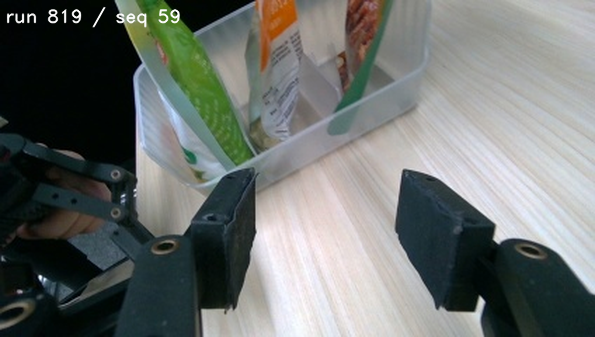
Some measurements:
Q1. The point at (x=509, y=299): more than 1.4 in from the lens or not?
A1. Yep

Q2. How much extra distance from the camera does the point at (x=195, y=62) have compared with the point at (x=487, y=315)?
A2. 5.9 in

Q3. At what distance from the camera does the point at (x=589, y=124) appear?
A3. 9.0 in

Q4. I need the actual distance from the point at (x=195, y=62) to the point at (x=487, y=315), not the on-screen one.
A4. 8.6 in

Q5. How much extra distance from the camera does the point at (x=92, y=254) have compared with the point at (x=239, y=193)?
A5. 39.6 in

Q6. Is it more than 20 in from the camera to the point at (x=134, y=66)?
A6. Yep

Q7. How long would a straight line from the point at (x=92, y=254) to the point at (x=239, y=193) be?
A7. 50.3 in

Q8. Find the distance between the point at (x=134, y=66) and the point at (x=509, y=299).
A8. 40.1 in

